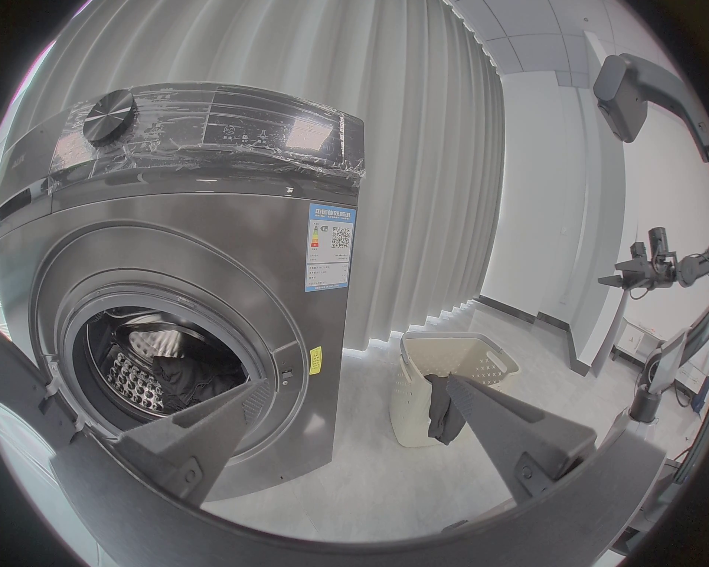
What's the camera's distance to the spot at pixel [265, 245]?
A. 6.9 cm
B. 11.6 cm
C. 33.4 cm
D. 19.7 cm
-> D. 19.7 cm
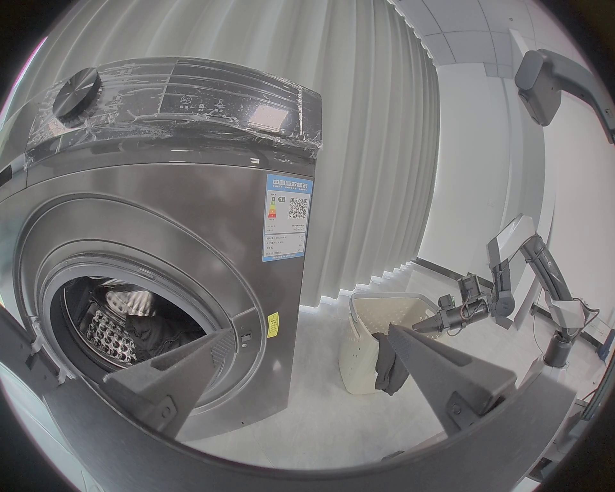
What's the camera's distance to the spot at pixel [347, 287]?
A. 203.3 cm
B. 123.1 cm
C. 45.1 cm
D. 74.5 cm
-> B. 123.1 cm
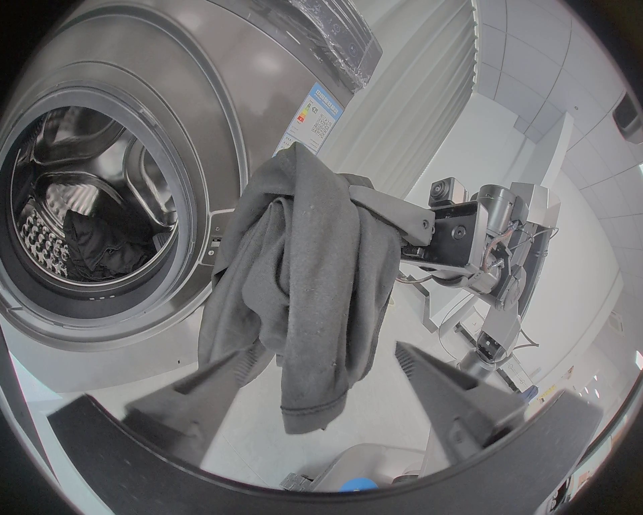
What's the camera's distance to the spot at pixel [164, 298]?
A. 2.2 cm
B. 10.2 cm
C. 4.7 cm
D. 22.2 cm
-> D. 22.2 cm
